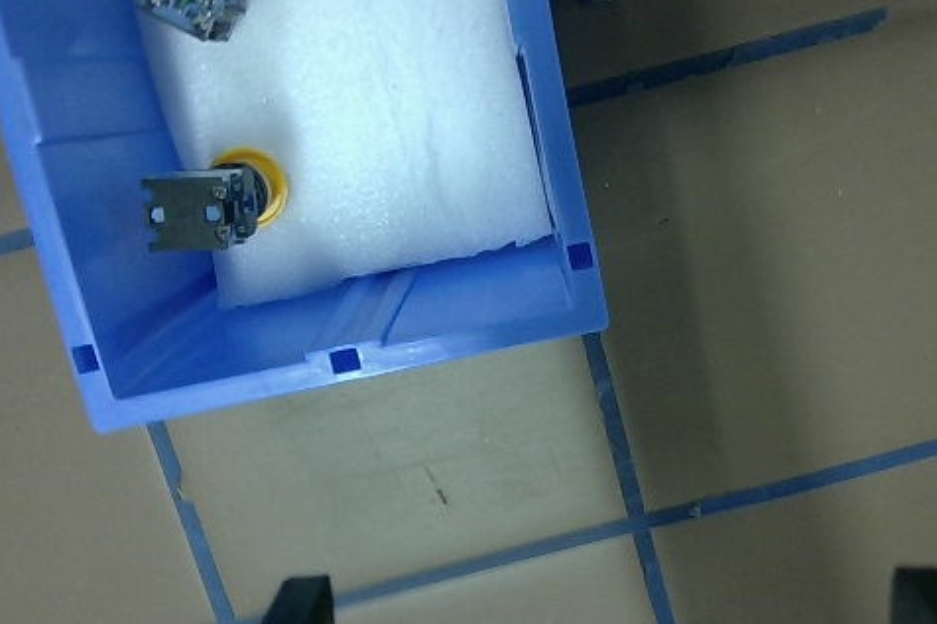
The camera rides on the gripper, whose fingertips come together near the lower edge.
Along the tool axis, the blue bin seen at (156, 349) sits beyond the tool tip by 23 cm.
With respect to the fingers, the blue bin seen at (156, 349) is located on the left.
